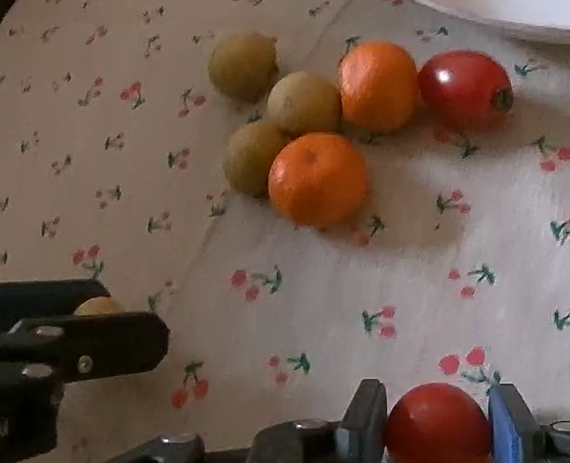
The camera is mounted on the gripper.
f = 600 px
How far apart are the spot at pixel [0, 138] and the spot at pixel [61, 103] in real space, point to point?
1. 1.7 inches 2. 0.9 inches
=> 1
In the actual world, the spot at pixel [189, 160] is how far from the spot at pixel [115, 65]?
1. 7.7 inches 2. 3.8 inches
=> 2
Say which is nearer to the lens: the spot at pixel [459, 89] or the spot at pixel [147, 48].
1. the spot at pixel [459, 89] 2. the spot at pixel [147, 48]
=> 1
What is the distance between the camera and the spot at pixel [115, 65]?
1. 2.9 inches 2. 12.3 inches 3. 25.4 inches 4. 5.9 inches
=> 2
If I'm looking through this camera, how far away is the spot at pixel [360, 224]?
1. 17.7 inches 2. 8.4 inches 3. 4.0 inches 4. 1.9 inches
=> 2
Find the distance between the spot at pixel [189, 160] and the camera.
1. 20.5 inches 2. 10.2 inches
=> 2
Can you tell how far the spot at pixel [61, 103] is from the camera?
1. 12.2 inches 2. 26.0 inches
=> 1
Check whether the distance from the camera to the spot at pixel [0, 138] is below 17 inches.
1. Yes 2. No
=> 1
